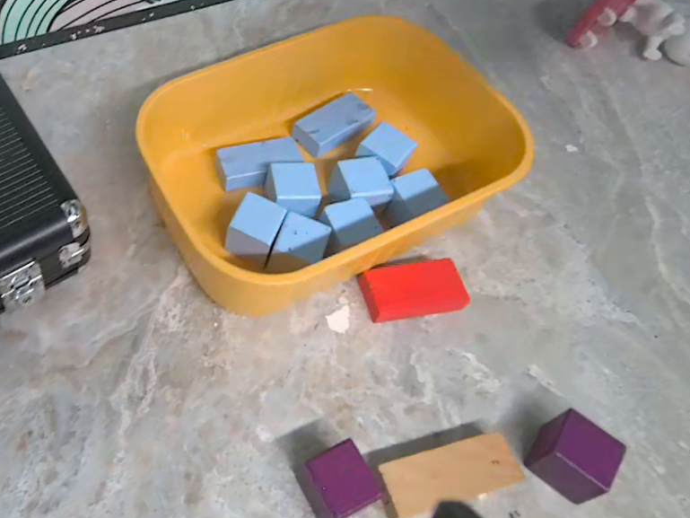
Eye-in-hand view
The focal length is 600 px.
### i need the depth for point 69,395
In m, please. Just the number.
0.343

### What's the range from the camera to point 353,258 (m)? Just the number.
0.370

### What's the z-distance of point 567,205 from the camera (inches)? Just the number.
20.4

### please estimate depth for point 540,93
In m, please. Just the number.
0.580

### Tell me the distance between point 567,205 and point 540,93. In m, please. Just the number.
0.111

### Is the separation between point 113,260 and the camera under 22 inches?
Yes.

